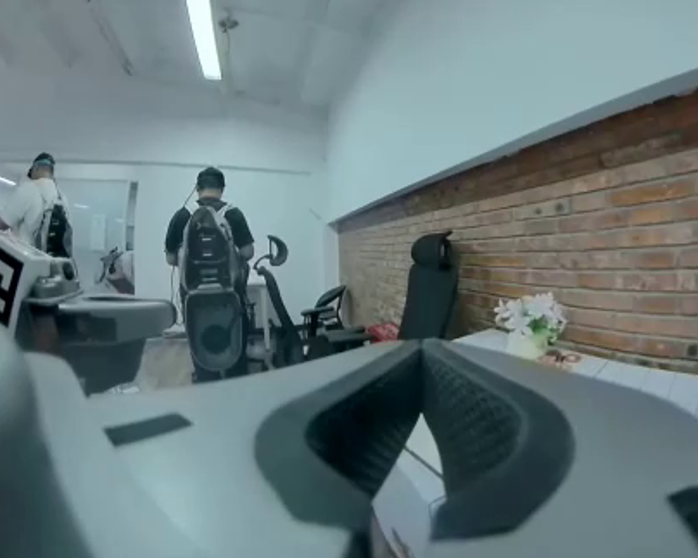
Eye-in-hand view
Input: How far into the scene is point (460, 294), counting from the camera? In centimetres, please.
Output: ~118.9 centimetres
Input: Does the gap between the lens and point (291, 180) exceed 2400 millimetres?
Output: Yes
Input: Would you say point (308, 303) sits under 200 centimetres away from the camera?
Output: No
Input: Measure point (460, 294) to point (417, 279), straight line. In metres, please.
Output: ~0.233 metres
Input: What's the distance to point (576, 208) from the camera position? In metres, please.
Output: ~0.571 metres
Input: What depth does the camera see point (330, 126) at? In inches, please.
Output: ~127.2 inches
